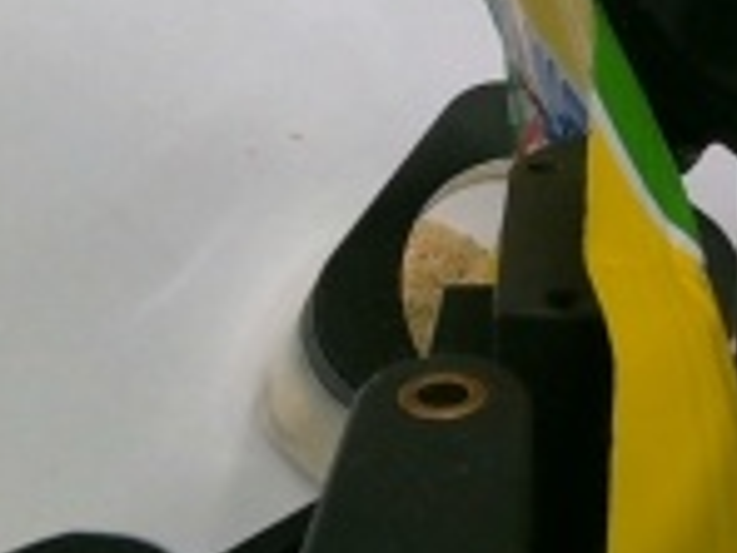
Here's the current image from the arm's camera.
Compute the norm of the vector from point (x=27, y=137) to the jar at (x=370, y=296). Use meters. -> Taking depth into account, point (x=27, y=137) and the jar at (x=370, y=296) are 0.119 m apart.
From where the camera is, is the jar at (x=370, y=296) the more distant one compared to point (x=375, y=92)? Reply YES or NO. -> NO
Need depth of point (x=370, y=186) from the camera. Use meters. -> From the look of it, point (x=370, y=186) is 0.291 m from the camera.
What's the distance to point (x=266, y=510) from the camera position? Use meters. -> In this image, the depth of point (x=266, y=510) is roughly 0.262 m.
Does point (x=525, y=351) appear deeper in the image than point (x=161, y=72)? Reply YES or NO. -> NO
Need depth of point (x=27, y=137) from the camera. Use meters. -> The picture puts point (x=27, y=137) at a depth of 0.276 m.
